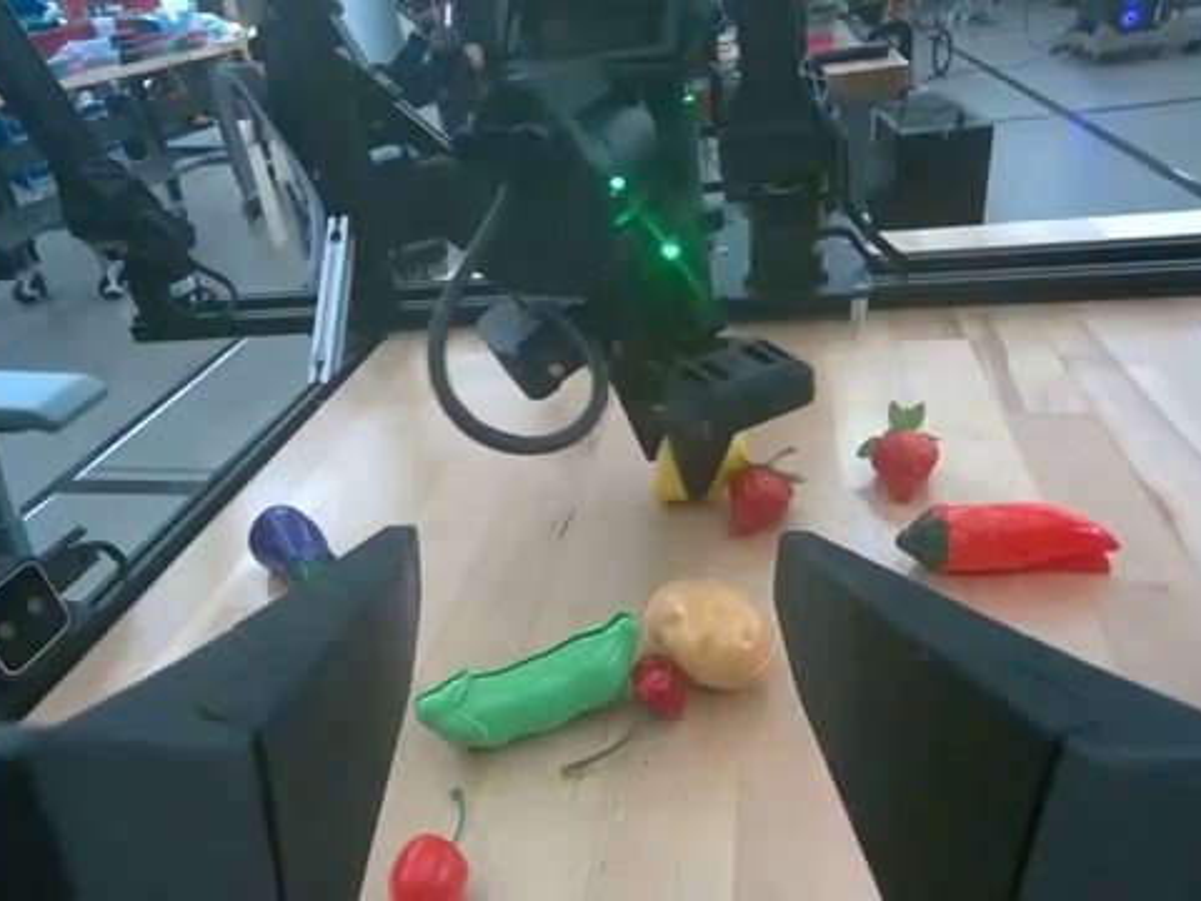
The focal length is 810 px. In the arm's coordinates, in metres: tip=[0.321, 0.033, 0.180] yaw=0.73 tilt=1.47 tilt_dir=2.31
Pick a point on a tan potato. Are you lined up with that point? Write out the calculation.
Tan potato: at (704, 621)
Where the gripper would land if lowered straight down: below the picture
Error right in the picture ≈ 0.040 m
Error up in the picture ≈ 0.168 m
Picture right, in the arm's axes = (cos(yaw), sin(yaw)) = (cos(0.73), sin(0.73)) = (0.745, 0.667)
Picture up, in the arm's axes = (-sin(yaw), cos(yaw)) = (-0.667, 0.745)
Move = error right × picture right + error up × picture up = 0.040 × (0.745, 0.667) + 0.168 × (-0.667, 0.745) = (-0.082, 0.152) m
New position = tip + move = (0.321, 0.033) + (-0.082, 0.152) = (0.239, 0.185) m
Length of the move = √((-0.082)² + 0.152²) = 0.173 m
Lined up (within 0.02 m)? 0.173 ≥ 0.02, so no
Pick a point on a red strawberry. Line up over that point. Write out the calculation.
Red strawberry: at (764, 486)
Where the gripper would land if lowered straight down: below the picture
Error right in the picture ≈ 0.091 m
Error up in the picture ≈ 0.270 m
Picture right, in the arm's axes = (cos(yaw), sin(yaw)) = (cos(0.73), sin(0.73)) = (0.745, 0.667)
Picture up, in the arm's axes = (-sin(yaw), cos(yaw)) = (-0.667, 0.745)
Move = error right × picture right + error up × picture up = 0.091 × (0.745, 0.667) + 0.270 × (-0.667, 0.745) = (-0.112, 0.262) m
New position = tip + move = (0.321, 0.033) + (-0.112, 0.262) = (0.209, 0.295) m
Length of the move = √((-0.112)² + 0.262²) = 0.285 m
Already lined up (within 0.02 m)? 0.285 ≥ 0.02, so no
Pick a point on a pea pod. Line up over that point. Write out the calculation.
Pea pod: at (504, 704)
Where the gripper would land if lowered straight down: below the picture
Error right in the picture ≈ -0.041 m
Error up in the picture ≈ 0.147 m
Picture right, in the arm's axes = (cos(yaw), sin(yaw)) = (cos(0.73), sin(0.73)) = (0.745, 0.667)
Picture up, in the arm's axes = (-sin(yaw), cos(yaw)) = (-0.667, 0.745)
Move = error right × picture right + error up × picture up = -0.041 × (0.745, 0.667) + 0.147 × (-0.667, 0.745) = (-0.129, 0.082) m
New position = tip + move = (0.321, 0.033) + (-0.129, 0.082) = (0.192, 0.115) m
Length of the move = √((-0.129)² + 0.082²) = 0.153 m
Already lined up (within 0.02 m)? 0.153 ≥ 0.02, so no
